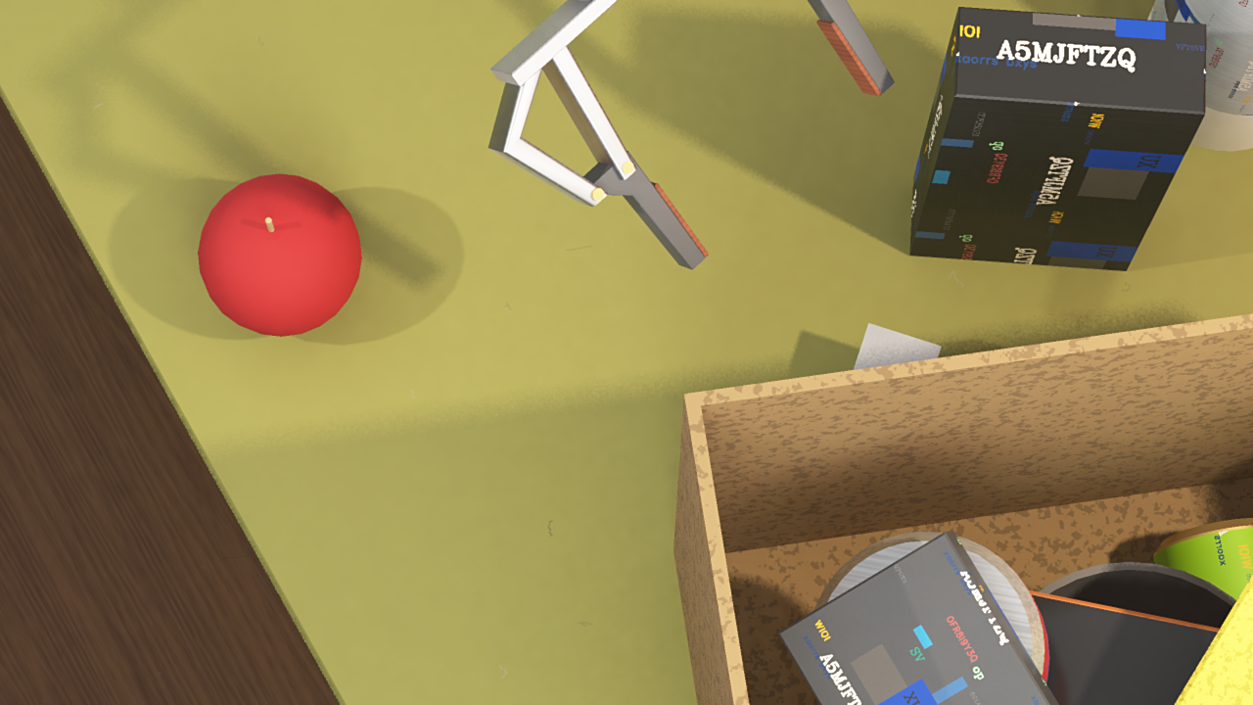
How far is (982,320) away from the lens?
119.8 centimetres

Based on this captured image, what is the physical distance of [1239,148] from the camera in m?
1.219

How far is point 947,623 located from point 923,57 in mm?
338

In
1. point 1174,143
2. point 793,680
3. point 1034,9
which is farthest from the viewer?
point 1034,9

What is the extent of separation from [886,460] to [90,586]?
98.1 centimetres

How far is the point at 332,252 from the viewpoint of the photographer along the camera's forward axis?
115.1cm

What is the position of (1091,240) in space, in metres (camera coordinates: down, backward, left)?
(-0.046, -1.172, -0.191)

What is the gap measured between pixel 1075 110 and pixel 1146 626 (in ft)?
0.625

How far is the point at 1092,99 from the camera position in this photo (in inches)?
41.00

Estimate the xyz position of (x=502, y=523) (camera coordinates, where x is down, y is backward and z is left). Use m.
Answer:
(0.070, -1.171, 0.051)

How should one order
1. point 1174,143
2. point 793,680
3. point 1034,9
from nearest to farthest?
1. point 1174,143
2. point 793,680
3. point 1034,9

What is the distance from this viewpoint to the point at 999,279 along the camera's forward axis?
1203 millimetres

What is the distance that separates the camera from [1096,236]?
1167 millimetres

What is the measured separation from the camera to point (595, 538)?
46.02 inches

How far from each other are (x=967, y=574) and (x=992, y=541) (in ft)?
0.620

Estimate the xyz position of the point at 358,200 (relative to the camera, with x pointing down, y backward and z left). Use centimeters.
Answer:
(-6.5, -121.4, 11.4)

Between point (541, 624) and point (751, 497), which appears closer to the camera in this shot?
point (751, 497)

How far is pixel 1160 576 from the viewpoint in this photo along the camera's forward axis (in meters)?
1.077

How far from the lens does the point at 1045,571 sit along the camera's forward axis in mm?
1162

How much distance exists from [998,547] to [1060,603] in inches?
4.42

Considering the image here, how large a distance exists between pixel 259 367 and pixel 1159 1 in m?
0.403

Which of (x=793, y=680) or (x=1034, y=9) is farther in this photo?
(x=1034, y=9)

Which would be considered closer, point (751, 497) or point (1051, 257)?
point (751, 497)
